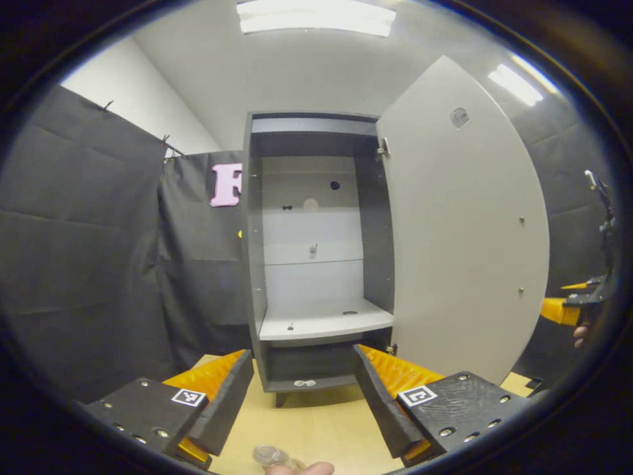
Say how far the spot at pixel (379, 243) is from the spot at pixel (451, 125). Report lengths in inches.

16.7 inches

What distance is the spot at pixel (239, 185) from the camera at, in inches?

45.8 inches

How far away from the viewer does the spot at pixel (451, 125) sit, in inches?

10.5 inches

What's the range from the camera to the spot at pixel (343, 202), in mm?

773 millimeters

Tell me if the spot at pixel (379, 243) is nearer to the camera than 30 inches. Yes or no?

Yes

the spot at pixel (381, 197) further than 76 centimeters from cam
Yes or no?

No

